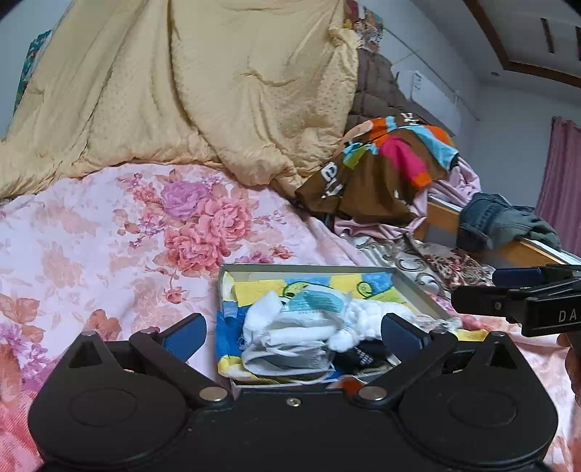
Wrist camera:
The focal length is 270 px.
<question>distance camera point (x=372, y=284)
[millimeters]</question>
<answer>517 mm</answer>
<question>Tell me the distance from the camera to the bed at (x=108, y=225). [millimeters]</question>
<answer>419 mm</answer>
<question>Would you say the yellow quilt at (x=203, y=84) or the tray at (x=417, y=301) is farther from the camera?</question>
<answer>the yellow quilt</answer>
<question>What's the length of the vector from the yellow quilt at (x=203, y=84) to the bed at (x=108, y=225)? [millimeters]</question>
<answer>616 mm</answer>
